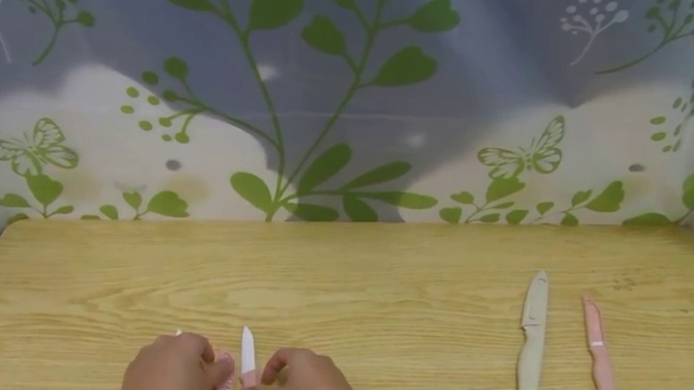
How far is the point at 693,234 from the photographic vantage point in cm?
77.1

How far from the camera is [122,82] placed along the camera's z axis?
1.770 feet

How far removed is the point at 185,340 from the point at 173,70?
30.2 centimetres

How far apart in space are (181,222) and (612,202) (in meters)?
0.60

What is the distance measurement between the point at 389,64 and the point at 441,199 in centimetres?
23.9

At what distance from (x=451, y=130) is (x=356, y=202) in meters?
0.17

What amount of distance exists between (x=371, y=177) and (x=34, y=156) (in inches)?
16.92

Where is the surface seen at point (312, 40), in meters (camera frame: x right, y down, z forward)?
(-0.034, -0.165, 0.507)

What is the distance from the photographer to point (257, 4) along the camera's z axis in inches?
18.99

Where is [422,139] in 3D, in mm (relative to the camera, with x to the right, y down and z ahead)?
(90, -72, 619)

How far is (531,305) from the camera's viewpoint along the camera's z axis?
0.61 m

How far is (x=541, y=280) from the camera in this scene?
2.134 feet

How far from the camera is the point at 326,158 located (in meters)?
0.63

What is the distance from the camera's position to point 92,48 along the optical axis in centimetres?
51.4

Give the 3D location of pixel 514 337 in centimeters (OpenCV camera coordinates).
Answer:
(19.5, 18.5, 57.5)

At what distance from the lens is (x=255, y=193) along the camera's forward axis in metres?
0.67

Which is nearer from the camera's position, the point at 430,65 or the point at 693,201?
the point at 430,65

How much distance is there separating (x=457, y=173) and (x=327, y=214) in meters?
0.19

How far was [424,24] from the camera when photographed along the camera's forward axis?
1.661ft
